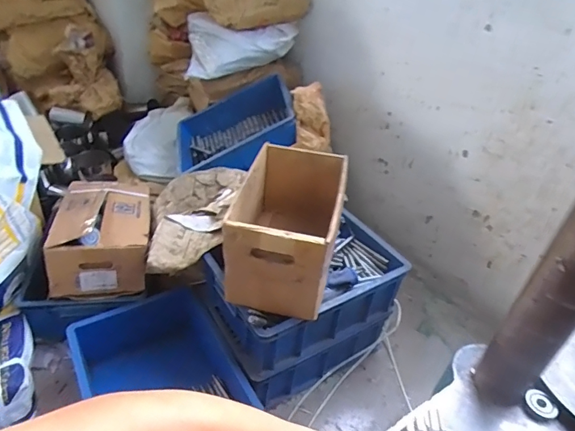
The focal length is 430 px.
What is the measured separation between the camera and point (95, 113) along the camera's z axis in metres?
1.684

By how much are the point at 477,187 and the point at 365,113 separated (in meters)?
0.426

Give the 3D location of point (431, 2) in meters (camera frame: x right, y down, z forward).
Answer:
(0.366, -0.543, 1.120)

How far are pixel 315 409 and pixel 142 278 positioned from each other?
505 millimetres

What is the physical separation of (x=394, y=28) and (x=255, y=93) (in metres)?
0.498

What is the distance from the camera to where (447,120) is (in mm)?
1189

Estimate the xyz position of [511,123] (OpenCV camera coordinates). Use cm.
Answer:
(53.7, -22.2, 106.5)

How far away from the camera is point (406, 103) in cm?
126.7

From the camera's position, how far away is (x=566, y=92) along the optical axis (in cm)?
95.5

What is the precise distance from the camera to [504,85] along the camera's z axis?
1.049 metres

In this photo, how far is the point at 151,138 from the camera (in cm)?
152.6

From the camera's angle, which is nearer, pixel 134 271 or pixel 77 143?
pixel 134 271

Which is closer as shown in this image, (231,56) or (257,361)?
(257,361)

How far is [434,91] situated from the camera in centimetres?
118.7

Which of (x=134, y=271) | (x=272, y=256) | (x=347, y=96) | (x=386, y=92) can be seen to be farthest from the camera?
(x=347, y=96)

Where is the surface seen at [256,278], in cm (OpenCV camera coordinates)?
(-5.6, 11.5, 78.5)

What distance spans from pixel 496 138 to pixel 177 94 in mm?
1192

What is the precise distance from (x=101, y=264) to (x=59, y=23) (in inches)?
48.39

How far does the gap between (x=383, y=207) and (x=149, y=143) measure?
0.848 meters

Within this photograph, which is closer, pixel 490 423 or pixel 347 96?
pixel 490 423

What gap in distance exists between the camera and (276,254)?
745mm

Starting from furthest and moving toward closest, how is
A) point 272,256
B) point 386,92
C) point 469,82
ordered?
1. point 386,92
2. point 469,82
3. point 272,256

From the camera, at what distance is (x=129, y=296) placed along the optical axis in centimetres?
101.7
